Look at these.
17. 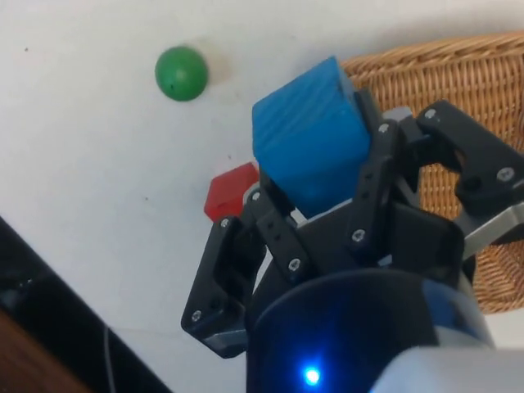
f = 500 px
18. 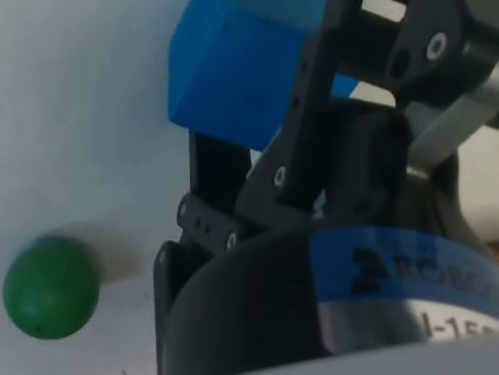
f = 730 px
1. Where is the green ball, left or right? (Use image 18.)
left
